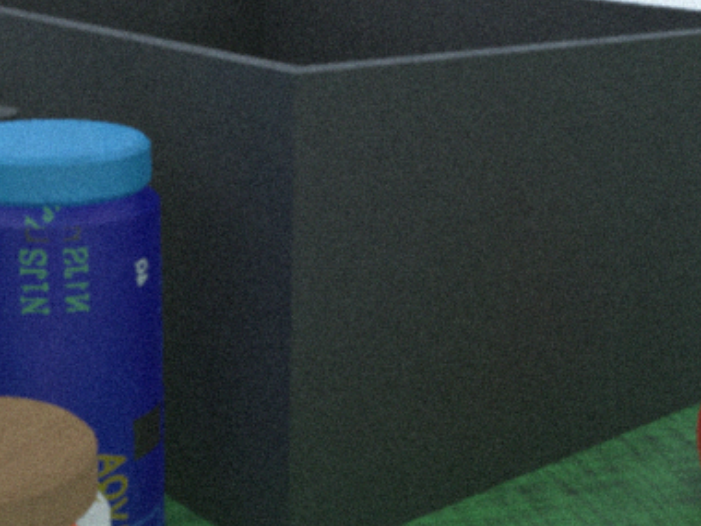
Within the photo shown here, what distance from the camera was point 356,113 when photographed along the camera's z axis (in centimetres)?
42.2

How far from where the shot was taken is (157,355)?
0.428m

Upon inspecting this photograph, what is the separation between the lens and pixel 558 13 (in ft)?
2.262

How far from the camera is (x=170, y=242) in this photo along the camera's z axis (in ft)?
1.544

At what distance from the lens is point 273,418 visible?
0.441 m

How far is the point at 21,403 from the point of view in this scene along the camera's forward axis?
32.0cm

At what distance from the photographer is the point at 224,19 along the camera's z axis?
855 mm

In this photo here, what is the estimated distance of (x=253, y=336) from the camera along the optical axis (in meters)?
0.442

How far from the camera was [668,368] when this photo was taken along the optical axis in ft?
1.903
